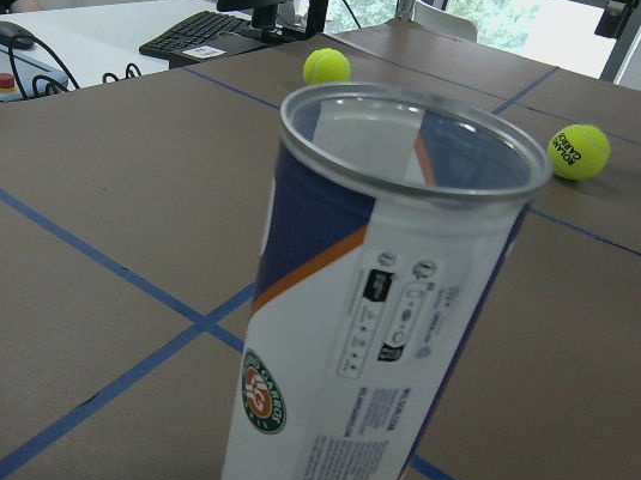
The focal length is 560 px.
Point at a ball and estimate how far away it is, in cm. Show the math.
Position in the image: (580, 149)
Opposite edges: (571, 126), (588, 177)
Size in pixels = √((588 − 571)² + (177 − 126)²) = 54 px
Physical size ≈ 6.6 cm
Depth = focal length × physical size ÷ size in pixels = 560 × 6.6 ÷ 54 = 68.4 cm
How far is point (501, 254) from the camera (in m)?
0.150
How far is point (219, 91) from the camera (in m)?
0.779
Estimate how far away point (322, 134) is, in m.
0.180
